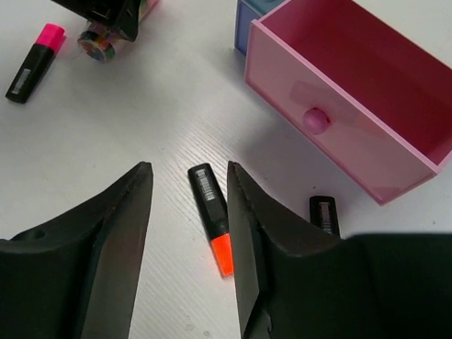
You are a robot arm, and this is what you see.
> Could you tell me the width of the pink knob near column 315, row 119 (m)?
approx. 0.02 meters
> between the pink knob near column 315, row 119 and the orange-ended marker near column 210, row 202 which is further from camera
the orange-ended marker
